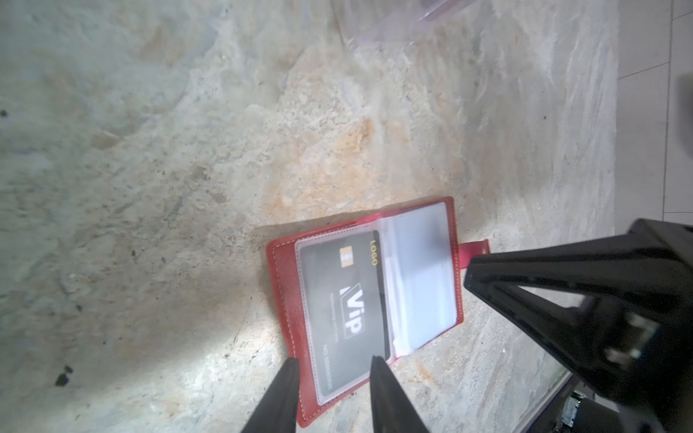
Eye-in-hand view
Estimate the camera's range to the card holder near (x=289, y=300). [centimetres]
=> It's about 13.4 centimetres away.
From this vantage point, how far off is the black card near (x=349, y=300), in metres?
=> It's roughly 0.153 metres from the lens.
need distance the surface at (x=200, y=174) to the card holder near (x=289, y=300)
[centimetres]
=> roughly 7.4 centimetres
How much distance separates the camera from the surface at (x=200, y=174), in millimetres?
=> It's 110 millimetres away.
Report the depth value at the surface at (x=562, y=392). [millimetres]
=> Around 329 millimetres.
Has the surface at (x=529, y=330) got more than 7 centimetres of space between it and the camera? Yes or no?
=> yes
